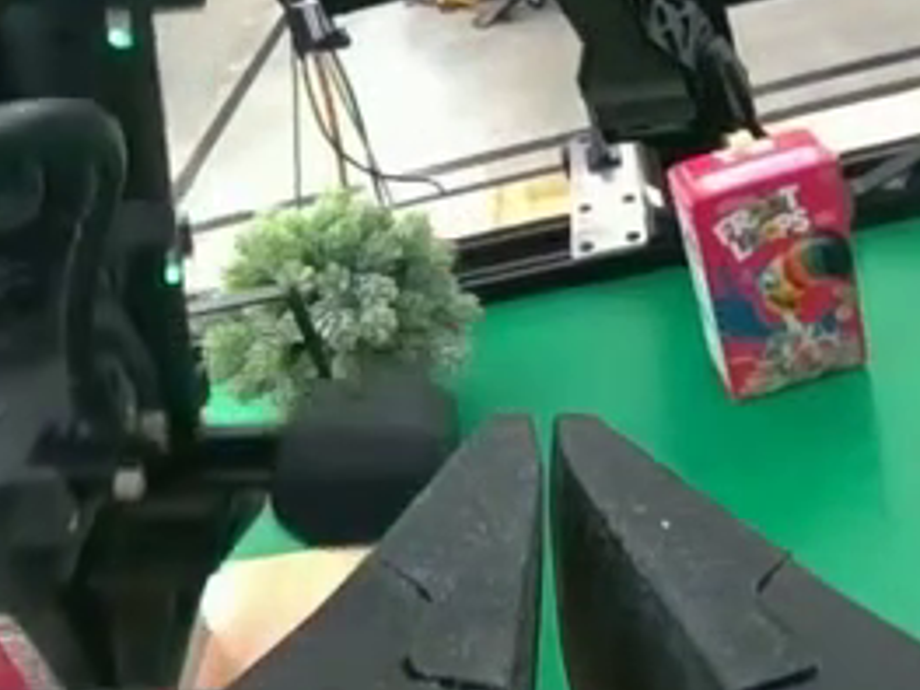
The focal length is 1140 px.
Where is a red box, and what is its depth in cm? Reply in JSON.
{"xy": [760, 197], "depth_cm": 53.3}
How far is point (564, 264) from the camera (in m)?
0.727
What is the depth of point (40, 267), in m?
0.250
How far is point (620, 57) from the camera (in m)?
0.617
